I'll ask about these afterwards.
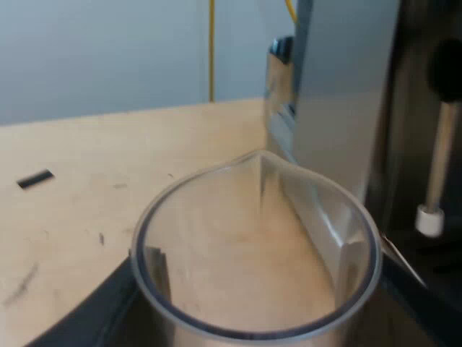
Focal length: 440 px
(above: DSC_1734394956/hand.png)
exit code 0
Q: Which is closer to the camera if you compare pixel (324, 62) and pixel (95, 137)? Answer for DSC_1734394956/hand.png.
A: Pixel (324, 62).
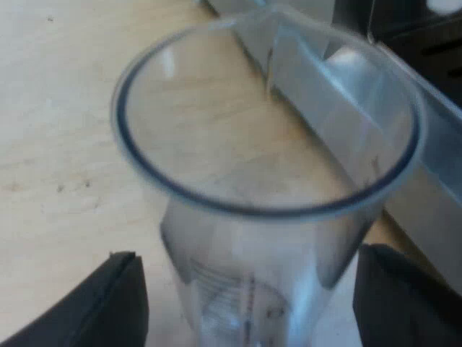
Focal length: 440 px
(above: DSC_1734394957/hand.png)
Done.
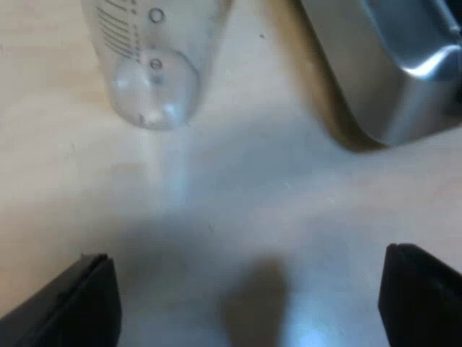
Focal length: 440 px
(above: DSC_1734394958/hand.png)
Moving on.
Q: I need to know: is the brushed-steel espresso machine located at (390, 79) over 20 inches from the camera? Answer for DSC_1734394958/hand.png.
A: No.
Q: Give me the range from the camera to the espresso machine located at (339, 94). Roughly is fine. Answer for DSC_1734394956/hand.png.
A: Approx. 11 inches.
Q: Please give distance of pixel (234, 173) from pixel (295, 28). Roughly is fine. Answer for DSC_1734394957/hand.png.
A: Approx. 3 inches.
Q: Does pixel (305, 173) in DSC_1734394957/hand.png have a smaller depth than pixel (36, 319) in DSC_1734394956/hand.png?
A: Yes.
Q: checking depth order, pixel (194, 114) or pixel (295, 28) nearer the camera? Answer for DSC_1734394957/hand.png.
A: Pixel (295, 28).
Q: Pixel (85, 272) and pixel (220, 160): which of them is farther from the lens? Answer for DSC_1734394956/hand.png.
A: Pixel (220, 160).
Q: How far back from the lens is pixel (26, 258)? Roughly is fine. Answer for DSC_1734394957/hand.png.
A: Approx. 7 inches.
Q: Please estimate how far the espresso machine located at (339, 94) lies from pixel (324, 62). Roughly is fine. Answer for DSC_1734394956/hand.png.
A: Approx. 1 inch.
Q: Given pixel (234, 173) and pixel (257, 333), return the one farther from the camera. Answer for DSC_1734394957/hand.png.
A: Pixel (234, 173).
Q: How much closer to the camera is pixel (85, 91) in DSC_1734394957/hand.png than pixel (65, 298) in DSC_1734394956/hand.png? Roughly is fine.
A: 3 inches.
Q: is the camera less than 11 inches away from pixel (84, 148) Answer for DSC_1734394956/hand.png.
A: No.
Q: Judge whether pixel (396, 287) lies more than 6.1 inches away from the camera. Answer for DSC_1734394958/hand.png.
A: No.
